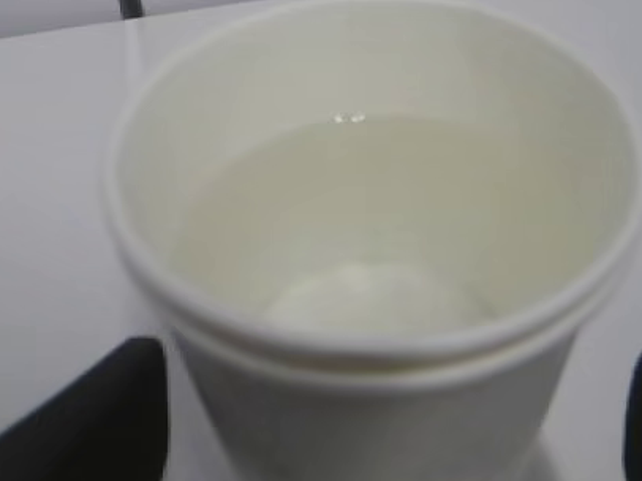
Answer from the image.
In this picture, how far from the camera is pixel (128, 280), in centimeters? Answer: 19.3cm.
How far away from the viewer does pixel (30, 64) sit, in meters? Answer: Pixel (30, 64) sits about 0.284m away.
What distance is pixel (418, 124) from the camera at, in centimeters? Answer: Its depth is about 14.9cm.
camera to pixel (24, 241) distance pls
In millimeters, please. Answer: Estimated at 217mm.
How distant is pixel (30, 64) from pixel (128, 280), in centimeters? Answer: About 13.0cm.
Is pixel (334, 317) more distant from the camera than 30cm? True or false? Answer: False.
